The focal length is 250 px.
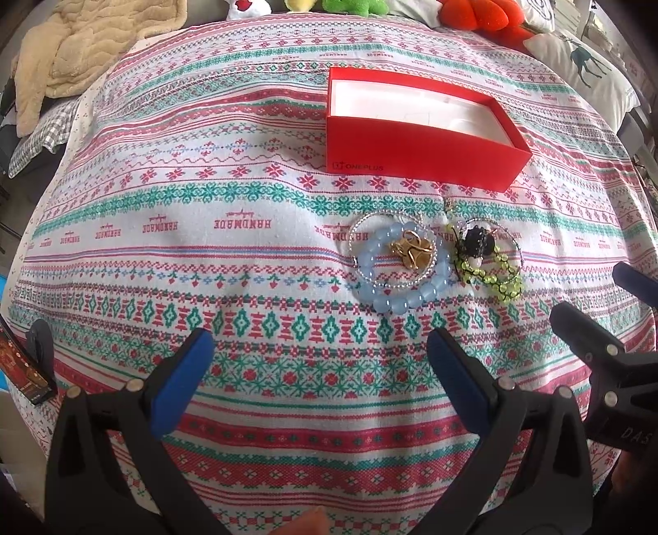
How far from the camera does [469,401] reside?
0.064 metres

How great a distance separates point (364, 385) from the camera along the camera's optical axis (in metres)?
0.129

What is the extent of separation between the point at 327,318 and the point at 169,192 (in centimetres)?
15.4

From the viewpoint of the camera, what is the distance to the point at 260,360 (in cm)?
13.3

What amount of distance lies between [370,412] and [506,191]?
0.234 metres

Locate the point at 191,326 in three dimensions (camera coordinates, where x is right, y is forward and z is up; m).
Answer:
(-0.082, 0.145, -0.043)

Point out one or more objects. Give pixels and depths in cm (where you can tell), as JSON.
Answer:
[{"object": "yellow-green bead bracelet", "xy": [499, 283]}, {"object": "pale blue bead bracelet", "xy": [401, 302]}, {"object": "beige blanket", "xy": [82, 45]}, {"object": "open red box", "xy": [415, 139], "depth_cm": 16.0}, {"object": "dark box", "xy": [24, 366]}]

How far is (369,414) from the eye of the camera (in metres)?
0.120

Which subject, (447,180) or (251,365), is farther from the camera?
(447,180)

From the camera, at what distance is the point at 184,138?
8.07 inches

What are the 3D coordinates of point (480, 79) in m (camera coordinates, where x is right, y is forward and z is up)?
(0.275, 0.280, 0.306)

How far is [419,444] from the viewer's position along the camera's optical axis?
108mm

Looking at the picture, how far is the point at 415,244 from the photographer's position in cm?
17.2

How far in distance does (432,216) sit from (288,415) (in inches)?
6.78

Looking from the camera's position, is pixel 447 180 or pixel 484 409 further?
pixel 447 180

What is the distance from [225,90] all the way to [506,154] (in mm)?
305

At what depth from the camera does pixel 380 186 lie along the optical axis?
195 millimetres

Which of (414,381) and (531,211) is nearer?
(414,381)
